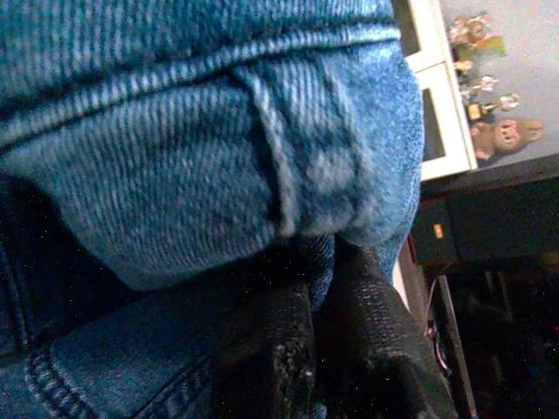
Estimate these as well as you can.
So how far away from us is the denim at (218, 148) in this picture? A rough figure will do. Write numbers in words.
six centimetres
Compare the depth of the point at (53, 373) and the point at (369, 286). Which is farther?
the point at (53, 373)
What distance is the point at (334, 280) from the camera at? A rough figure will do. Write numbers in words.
seven centimetres
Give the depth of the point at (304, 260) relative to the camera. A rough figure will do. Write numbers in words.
seven centimetres
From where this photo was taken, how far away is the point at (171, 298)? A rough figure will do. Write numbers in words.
nine centimetres
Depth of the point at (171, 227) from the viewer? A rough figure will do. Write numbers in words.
six centimetres
